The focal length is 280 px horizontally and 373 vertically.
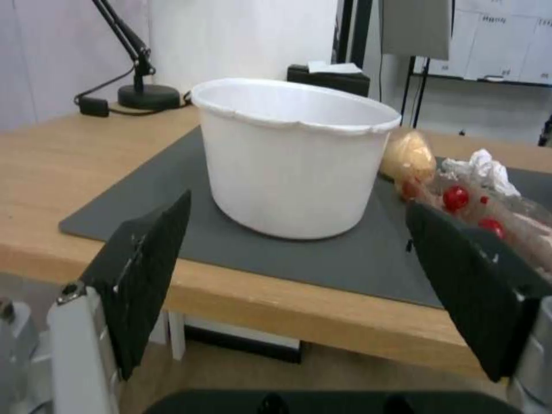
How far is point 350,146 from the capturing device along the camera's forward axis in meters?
0.246

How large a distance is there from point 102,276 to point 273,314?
162 millimetres

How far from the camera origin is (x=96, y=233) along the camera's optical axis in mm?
265

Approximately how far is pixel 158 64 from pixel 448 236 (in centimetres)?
97.4

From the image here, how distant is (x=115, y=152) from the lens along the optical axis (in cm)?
42.5

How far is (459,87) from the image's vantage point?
2.682 meters

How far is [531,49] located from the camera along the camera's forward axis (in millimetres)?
2401

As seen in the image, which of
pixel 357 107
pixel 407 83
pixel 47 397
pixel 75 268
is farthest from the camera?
pixel 407 83

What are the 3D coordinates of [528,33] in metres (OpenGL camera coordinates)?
(2.162, 1.118, -2.375)

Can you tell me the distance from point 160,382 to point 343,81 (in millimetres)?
993

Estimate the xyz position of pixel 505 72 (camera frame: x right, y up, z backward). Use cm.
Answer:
(203.9, 90.4, -245.9)

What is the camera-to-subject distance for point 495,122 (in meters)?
2.743

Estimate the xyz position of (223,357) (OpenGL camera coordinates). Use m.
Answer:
(-0.210, -0.456, -1.133)

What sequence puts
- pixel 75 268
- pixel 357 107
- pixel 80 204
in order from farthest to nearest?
1. pixel 357 107
2. pixel 80 204
3. pixel 75 268

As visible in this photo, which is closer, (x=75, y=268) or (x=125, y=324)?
(x=125, y=324)

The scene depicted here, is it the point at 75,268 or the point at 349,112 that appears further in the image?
the point at 349,112

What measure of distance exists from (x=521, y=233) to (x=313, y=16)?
682 millimetres

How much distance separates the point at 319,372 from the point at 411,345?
1.002 m

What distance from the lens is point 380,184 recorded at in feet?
1.371

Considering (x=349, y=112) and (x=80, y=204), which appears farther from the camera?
(x=349, y=112)

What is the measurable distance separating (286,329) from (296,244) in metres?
0.072

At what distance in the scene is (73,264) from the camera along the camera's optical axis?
9.48 inches

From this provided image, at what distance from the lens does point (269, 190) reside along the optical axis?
26.3cm
